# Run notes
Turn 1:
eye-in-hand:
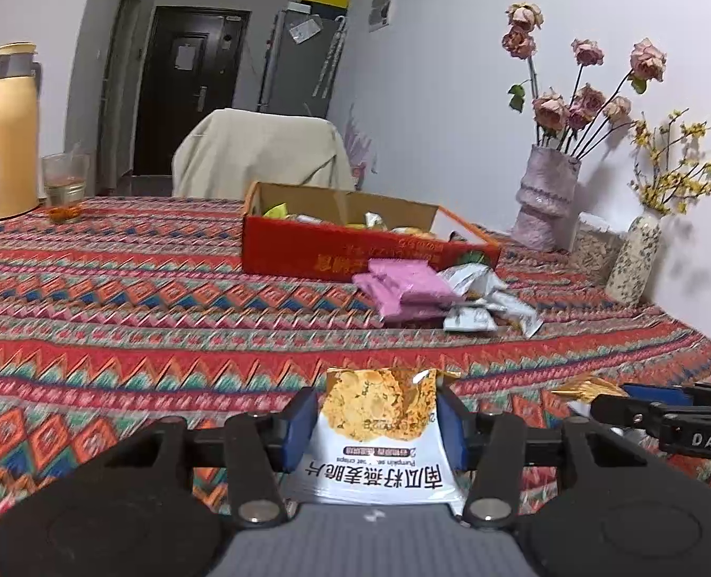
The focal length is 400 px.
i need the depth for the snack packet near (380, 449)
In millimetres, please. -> 120 mm
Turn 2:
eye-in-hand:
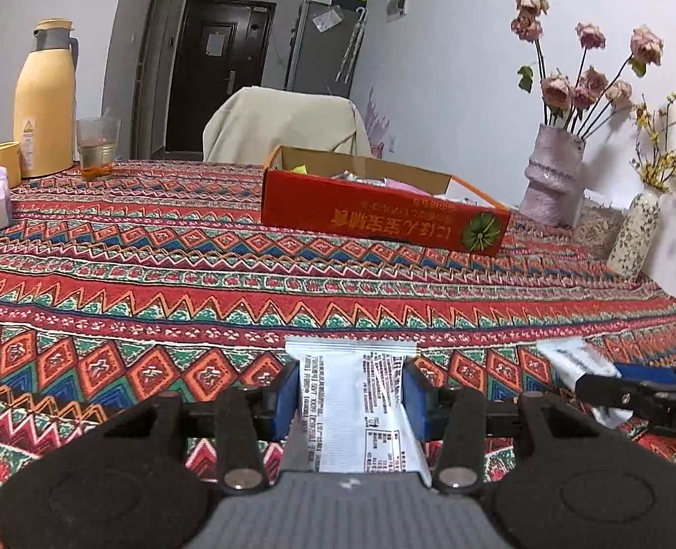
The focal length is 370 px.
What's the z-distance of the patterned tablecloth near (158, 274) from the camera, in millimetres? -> 293 mm
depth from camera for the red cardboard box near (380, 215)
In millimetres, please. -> 434 mm
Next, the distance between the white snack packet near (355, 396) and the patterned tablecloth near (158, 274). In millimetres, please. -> 234 mm
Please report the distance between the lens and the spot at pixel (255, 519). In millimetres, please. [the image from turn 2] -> 48 mm
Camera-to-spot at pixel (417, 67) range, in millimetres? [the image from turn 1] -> 1632 mm
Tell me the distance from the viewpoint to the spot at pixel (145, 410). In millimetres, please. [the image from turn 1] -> 222 mm
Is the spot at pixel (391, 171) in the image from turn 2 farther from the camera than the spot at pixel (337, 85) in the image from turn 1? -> no
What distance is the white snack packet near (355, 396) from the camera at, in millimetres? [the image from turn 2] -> 131 mm
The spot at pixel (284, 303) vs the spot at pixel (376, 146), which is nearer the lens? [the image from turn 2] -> the spot at pixel (284, 303)
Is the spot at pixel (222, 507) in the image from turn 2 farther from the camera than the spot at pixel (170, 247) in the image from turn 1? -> no
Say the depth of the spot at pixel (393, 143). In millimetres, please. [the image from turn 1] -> 1870 mm
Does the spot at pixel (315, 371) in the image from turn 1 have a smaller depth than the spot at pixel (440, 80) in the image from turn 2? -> yes
